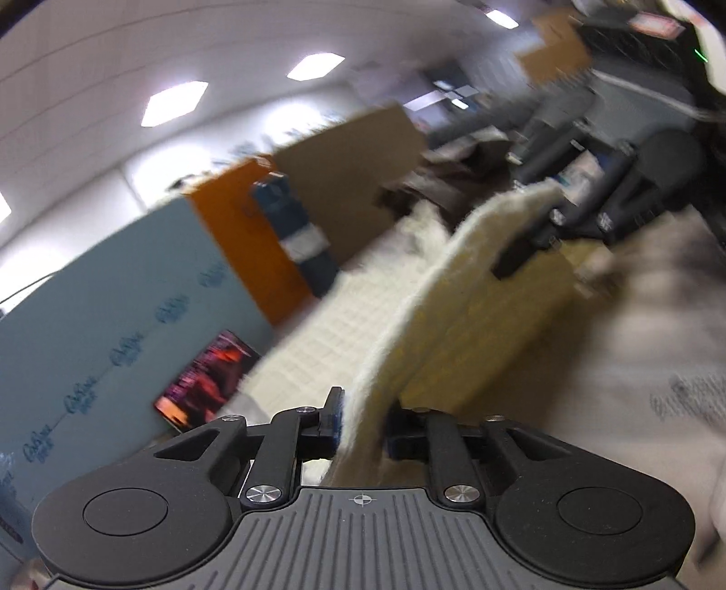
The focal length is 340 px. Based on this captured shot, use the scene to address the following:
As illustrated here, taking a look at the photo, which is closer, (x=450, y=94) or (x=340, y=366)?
(x=340, y=366)

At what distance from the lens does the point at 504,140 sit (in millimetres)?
415

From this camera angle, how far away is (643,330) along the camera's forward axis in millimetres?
162

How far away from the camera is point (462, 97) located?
5.074 metres

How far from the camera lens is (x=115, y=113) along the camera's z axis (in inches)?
77.17

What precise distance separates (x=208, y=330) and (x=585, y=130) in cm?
46.6

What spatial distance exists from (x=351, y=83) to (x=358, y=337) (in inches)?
243.52

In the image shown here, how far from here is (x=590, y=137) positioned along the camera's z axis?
0.457ft

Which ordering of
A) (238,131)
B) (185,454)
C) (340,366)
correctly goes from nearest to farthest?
(185,454), (340,366), (238,131)

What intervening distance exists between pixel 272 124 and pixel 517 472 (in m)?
5.062

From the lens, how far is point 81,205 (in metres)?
2.619

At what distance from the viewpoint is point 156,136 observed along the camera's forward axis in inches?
117.91

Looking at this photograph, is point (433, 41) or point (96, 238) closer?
point (96, 238)

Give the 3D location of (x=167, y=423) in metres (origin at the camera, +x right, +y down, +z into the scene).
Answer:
(-0.246, 0.139, 0.357)

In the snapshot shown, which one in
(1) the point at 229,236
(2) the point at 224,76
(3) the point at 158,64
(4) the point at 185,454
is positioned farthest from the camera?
(2) the point at 224,76

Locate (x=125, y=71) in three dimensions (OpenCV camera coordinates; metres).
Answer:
(-1.774, -1.794, 1.536)

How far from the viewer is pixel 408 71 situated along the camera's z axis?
519.4cm

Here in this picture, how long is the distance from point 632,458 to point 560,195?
0.136 m

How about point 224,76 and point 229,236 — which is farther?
point 224,76

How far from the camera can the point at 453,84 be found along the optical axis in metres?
5.290

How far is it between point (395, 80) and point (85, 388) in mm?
6653

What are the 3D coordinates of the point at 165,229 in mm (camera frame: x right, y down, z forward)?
(-274, -115, 401)

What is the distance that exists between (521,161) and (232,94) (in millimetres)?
4313
